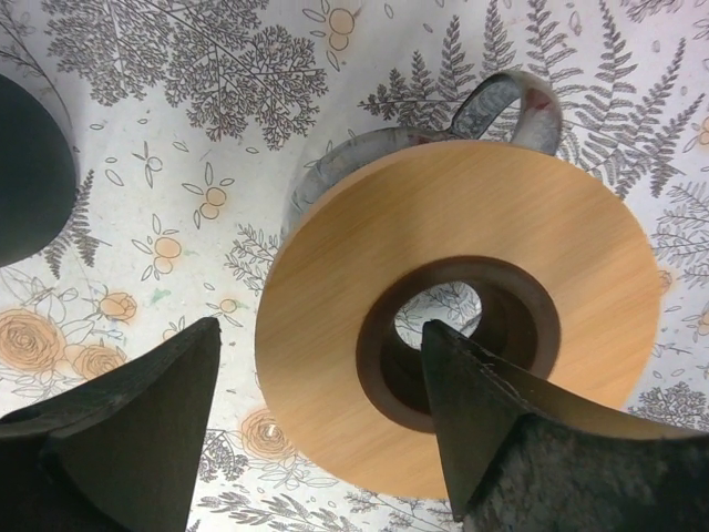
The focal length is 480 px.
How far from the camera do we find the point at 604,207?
13.1cm

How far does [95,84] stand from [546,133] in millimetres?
184

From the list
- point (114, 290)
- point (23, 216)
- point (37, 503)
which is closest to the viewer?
point (37, 503)

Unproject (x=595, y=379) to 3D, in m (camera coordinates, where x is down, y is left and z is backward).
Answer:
(0.035, -0.075, -0.153)

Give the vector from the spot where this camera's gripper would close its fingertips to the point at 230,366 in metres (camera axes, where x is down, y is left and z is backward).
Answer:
(0.036, 0.058, -0.114)

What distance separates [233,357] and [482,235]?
0.175 meters

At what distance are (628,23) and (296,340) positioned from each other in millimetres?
202

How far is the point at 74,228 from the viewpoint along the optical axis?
225mm

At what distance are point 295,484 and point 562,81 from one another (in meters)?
0.270

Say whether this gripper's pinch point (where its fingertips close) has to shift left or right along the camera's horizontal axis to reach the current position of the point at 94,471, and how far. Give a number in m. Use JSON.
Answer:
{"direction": "left", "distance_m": 0.027}

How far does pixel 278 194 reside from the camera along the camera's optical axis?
0.229 metres

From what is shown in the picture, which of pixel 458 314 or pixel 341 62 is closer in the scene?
pixel 341 62

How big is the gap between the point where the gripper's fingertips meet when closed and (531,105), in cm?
9.7

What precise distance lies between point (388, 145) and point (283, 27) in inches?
2.69

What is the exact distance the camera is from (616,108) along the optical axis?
230 millimetres

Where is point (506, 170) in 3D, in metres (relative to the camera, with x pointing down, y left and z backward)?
(-0.024, -0.039, -0.125)

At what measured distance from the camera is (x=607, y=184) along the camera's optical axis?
0.800 feet

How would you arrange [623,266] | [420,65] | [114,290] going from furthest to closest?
[114,290]
[420,65]
[623,266]

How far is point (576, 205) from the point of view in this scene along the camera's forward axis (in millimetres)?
130

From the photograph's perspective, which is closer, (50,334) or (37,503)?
(37,503)

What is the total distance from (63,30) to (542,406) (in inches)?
8.92

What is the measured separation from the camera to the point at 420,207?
12.7cm

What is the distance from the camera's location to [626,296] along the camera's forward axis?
142mm

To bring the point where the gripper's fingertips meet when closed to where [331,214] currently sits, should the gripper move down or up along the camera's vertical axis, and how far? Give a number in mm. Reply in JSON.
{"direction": "up", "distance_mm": 33}

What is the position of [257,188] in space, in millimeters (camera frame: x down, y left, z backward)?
(-37, 47, -227)

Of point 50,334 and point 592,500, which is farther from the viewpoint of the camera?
point 50,334

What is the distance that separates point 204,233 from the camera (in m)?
0.233
